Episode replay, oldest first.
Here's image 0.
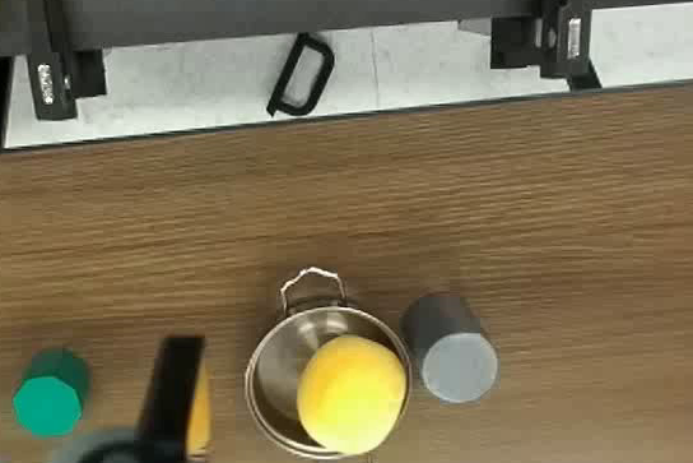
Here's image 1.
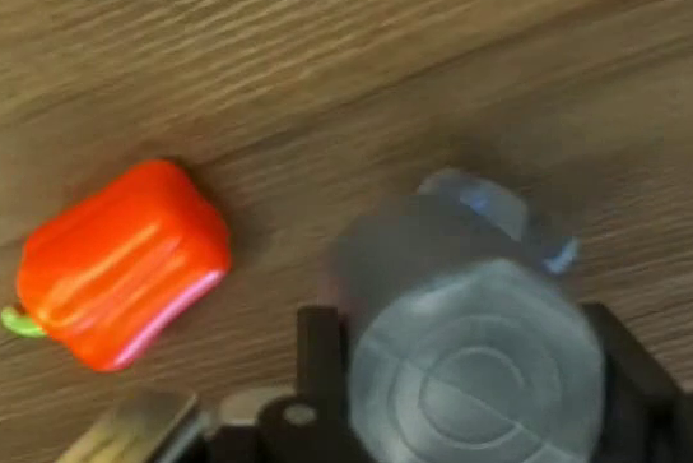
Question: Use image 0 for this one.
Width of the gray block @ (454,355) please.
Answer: Approximately 4.5 centimetres.

